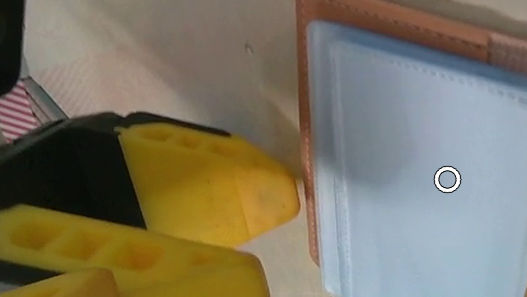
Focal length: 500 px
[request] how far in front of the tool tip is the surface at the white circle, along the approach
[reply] approximately 2.3 centimetres
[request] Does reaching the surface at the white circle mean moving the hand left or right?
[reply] right
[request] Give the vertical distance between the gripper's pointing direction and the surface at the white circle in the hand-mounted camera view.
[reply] up 0.9 centimetres
